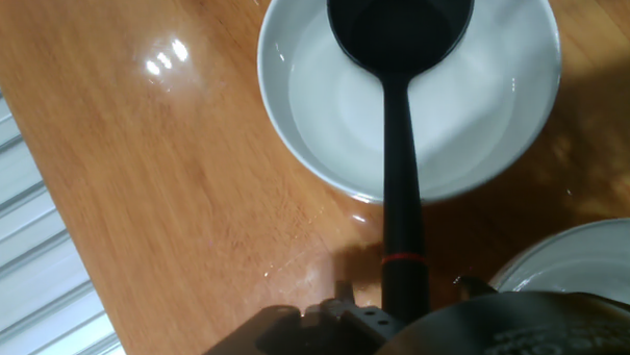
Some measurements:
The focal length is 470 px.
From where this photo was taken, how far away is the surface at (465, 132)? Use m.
0.328
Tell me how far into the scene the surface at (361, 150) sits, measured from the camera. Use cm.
33.4
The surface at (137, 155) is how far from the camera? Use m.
0.376
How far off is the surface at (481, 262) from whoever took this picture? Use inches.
13.1
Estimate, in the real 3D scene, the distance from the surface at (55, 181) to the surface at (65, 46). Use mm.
115
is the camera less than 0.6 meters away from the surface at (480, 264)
yes
